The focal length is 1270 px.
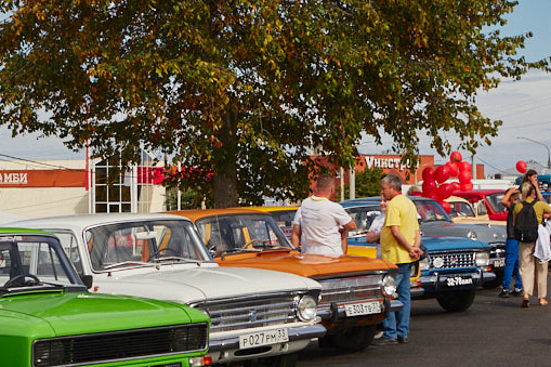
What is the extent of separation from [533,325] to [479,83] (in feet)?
32.7

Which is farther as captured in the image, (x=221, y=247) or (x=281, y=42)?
(x=281, y=42)

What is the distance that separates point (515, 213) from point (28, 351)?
11962 mm

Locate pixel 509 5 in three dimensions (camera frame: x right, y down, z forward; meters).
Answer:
(4.86, -3.69, 26.33)

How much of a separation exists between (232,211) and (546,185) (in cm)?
2508

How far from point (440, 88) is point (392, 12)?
186cm

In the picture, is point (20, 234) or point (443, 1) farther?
point (443, 1)

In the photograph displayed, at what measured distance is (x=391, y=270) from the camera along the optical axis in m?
14.2

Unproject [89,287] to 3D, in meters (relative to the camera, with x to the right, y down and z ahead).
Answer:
(-1.52, 0.85, 10.40)

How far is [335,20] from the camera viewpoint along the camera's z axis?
2382 centimetres

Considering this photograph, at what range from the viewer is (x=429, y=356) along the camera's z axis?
544 inches

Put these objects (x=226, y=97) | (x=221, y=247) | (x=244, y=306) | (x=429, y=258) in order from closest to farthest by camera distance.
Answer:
(x=244, y=306), (x=221, y=247), (x=429, y=258), (x=226, y=97)

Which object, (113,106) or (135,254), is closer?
(135,254)

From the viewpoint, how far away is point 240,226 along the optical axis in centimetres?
1421

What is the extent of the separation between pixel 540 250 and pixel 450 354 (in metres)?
5.85

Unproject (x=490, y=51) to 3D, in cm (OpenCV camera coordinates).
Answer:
(446, -274, 2627)

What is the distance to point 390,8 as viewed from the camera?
996 inches

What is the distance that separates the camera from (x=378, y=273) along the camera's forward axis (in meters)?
13.9

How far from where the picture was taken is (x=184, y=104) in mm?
24424

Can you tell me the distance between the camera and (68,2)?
2391 cm

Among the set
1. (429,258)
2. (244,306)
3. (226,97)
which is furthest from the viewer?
(226,97)

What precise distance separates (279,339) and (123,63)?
1189 centimetres

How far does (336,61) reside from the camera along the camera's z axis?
23.5 meters
